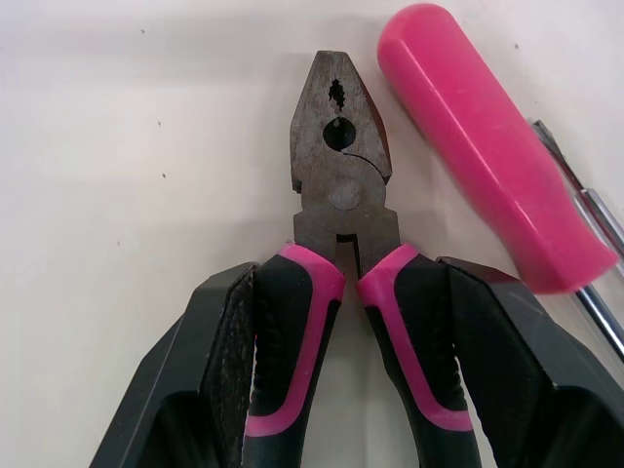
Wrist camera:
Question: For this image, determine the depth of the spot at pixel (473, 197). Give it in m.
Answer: 0.108 metres

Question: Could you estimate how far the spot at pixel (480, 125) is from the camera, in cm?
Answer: 9.9 centimetres

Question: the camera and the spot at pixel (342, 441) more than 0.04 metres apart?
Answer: Yes

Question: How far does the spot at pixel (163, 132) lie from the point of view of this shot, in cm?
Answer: 11.4 centimetres

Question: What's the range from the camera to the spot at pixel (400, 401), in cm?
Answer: 10.3 centimetres

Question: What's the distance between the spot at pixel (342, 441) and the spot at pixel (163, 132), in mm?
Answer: 101 millimetres

